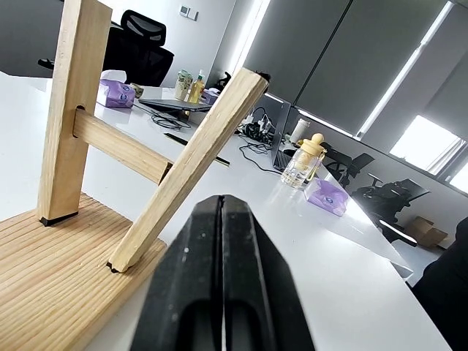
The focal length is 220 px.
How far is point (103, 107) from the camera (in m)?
0.65
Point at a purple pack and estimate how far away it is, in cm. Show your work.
Pixel: (320, 193)
Edges: (321, 207), (332, 184)
Size in pixels = √((332 − 321)² + (207 − 184)²) = 25 px
Real size ≈ 8.0 cm
Depth = focal length × real size / size in pixels = 220 × 8.0 / 25 = 70.4 cm
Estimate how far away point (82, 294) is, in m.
0.18
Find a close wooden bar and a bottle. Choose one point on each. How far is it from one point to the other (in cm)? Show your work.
Close wooden bar: pixel (246, 88), depth ≈ 16.4 cm
Bottle: pixel (301, 168), depth ≈ 73.8 cm
Offset across the image ≈ 23.4 cm
Depth offset = 73.8 − 16.4 = 57.4 cm
Total distance = √(offset across the image² + depth offset²) = √(23.4² + 57.4²) = 62.0 cm
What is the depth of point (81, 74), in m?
0.18
